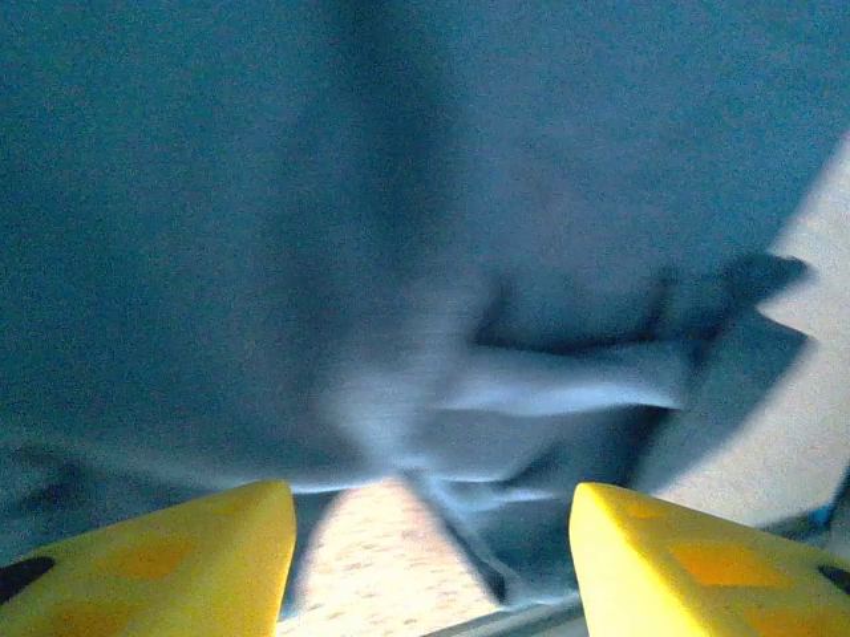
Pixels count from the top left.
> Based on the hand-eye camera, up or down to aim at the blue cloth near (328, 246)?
up
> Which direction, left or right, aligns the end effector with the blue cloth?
left
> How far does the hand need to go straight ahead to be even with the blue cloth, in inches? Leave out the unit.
3.6
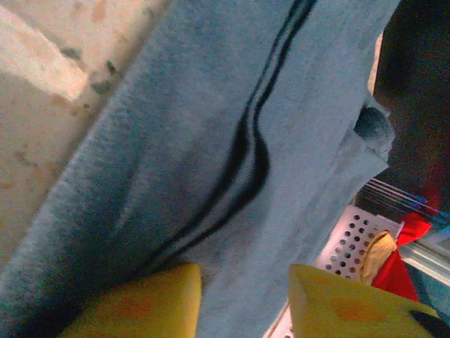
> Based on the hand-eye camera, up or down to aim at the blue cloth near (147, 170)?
up
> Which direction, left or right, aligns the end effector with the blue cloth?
left
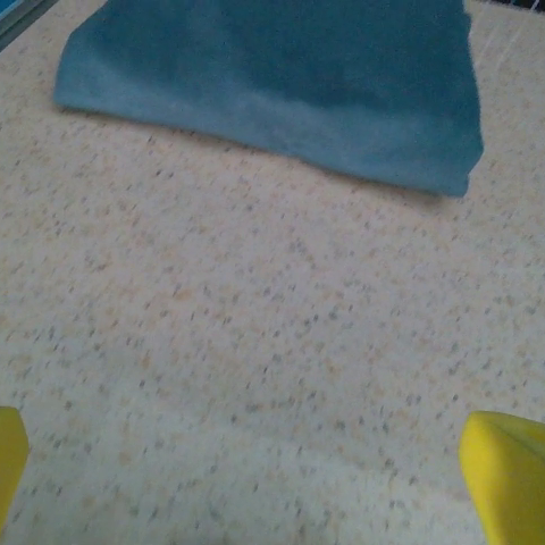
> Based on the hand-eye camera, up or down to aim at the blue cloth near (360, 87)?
up
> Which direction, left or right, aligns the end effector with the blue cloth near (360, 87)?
right
